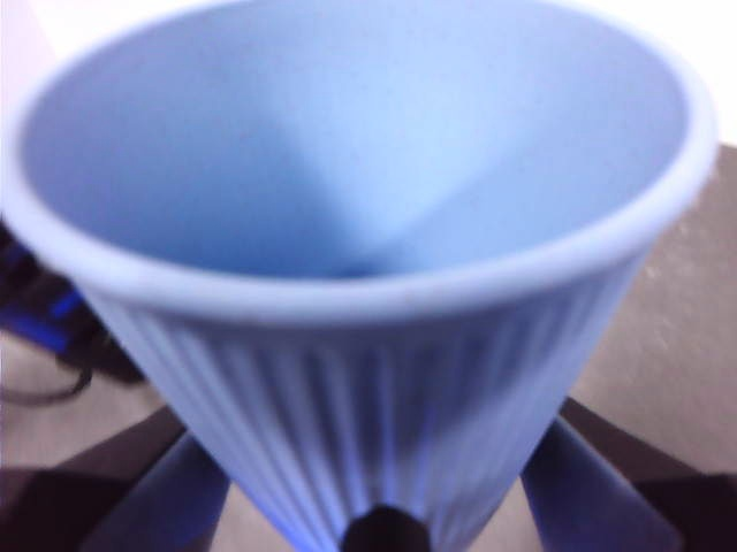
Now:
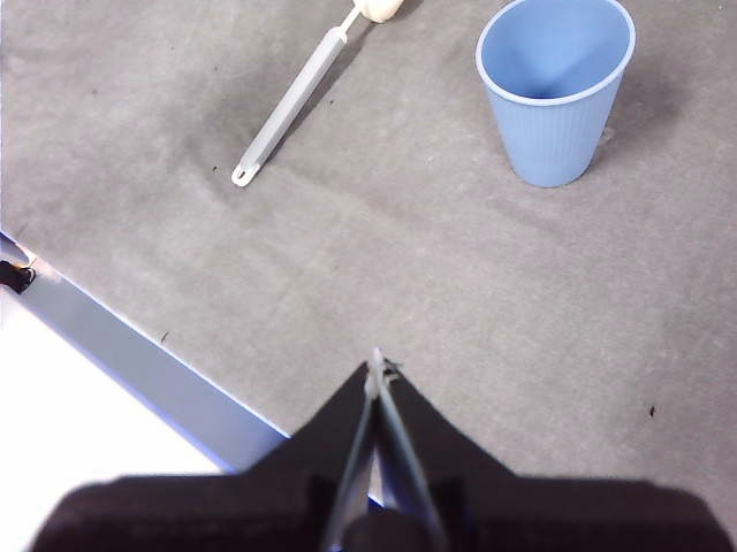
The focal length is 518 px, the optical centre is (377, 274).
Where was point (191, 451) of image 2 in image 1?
out of view
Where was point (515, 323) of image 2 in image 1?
out of view
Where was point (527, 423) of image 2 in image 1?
out of view
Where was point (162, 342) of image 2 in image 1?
out of view
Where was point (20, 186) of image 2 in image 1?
out of view
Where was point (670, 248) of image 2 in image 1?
hidden
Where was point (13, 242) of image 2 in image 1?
out of view
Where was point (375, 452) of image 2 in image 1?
on the gripper
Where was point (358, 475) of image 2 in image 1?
on the gripper
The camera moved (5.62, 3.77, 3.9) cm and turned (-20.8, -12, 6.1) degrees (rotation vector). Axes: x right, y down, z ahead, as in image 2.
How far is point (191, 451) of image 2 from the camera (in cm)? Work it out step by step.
In image 1: out of view, so can't triangulate
Estimated depth ≈ 37.7 cm
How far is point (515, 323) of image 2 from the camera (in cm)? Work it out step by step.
In image 1: out of view, so can't triangulate
Estimated depth ≈ 34.6 cm
